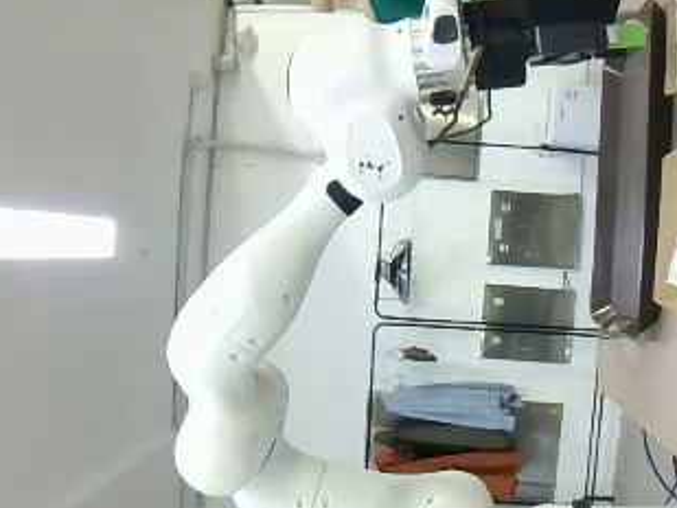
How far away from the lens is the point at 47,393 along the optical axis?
2919 mm

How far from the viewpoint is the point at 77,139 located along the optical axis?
3157mm

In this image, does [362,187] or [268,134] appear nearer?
[362,187]

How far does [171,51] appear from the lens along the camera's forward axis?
13.345 feet

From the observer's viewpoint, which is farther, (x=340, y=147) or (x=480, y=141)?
(x=480, y=141)

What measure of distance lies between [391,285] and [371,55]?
3614mm

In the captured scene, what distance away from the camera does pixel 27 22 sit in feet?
8.84

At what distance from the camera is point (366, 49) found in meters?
0.75

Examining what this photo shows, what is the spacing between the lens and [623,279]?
892 mm

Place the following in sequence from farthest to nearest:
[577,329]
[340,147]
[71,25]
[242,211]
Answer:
[242,211] > [577,329] > [71,25] > [340,147]

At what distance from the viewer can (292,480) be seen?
88.5 cm

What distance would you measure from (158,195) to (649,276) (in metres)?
3.47

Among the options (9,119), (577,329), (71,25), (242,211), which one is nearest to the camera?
(9,119)

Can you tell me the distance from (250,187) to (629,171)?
12.700 feet

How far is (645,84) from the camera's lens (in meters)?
0.83

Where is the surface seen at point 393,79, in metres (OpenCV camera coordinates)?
(0.049, -0.166, 0.745)

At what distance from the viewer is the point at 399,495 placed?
3.042 ft

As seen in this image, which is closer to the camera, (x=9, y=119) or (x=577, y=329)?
(x=9, y=119)

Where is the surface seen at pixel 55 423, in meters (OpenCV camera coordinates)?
(-1.133, 0.640, 2.973)

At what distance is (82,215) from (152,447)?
1.37m

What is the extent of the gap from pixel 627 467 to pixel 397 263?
1663mm

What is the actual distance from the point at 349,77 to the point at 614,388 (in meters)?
0.55

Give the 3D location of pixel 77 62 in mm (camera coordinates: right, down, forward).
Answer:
(-1077, -797, 3104)
